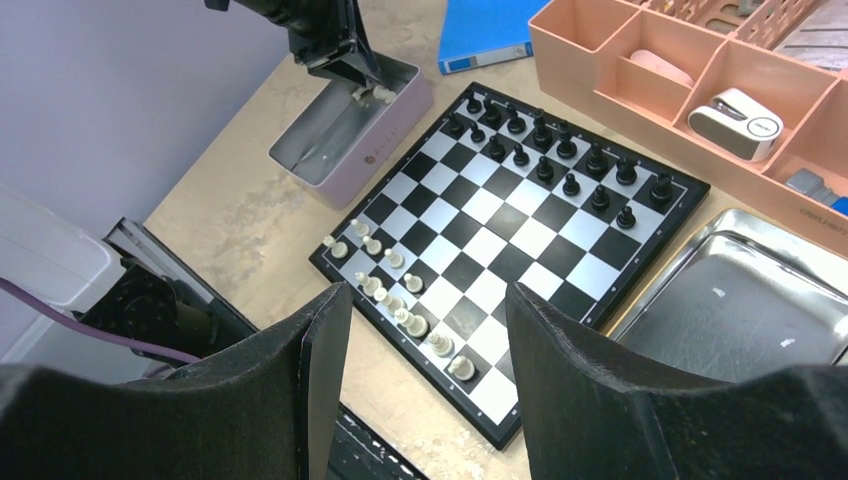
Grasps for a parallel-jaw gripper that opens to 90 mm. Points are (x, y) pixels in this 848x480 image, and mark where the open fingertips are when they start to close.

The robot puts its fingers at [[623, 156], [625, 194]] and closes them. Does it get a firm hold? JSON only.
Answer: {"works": true}

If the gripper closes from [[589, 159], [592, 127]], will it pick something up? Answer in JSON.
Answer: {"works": false, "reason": "misses"}

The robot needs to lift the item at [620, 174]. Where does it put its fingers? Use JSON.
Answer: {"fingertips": [[612, 166], [638, 184]]}

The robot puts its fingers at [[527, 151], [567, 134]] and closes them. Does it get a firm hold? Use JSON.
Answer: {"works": false, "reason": "slips"}

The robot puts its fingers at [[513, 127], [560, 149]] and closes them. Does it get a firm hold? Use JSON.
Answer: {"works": false, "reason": "blocked"}

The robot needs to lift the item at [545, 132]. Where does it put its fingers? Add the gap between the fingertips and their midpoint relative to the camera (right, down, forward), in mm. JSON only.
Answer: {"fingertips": [[529, 146], [555, 119]], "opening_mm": 39, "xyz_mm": [110, -115, 435]}

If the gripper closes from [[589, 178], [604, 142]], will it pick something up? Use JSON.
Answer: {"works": true}

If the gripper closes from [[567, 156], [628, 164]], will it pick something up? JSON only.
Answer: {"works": false, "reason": "blocked"}

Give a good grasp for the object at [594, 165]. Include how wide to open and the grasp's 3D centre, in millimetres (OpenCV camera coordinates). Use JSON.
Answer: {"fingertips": [[580, 163], [614, 160]], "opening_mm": 30, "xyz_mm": [153, -79, 401]}

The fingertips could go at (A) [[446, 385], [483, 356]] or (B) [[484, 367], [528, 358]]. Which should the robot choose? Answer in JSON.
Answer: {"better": "A", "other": "misses"}

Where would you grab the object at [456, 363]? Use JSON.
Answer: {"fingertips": [[451, 353], [477, 386]]}

